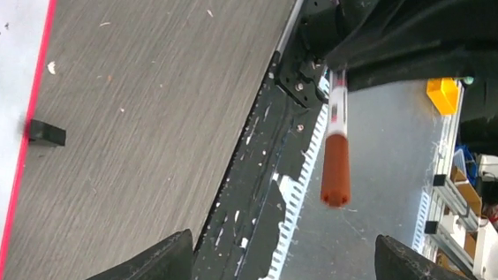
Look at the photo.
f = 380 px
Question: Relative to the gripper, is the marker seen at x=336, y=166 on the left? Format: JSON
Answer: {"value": false}

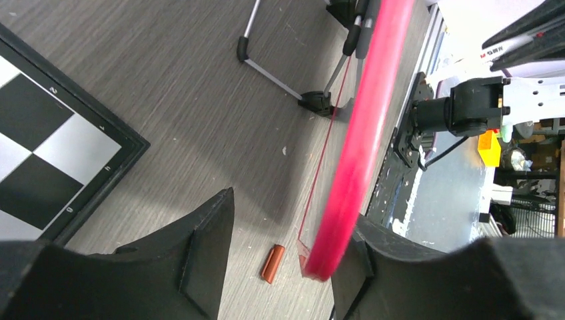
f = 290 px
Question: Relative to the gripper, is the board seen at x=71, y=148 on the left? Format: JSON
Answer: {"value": true}

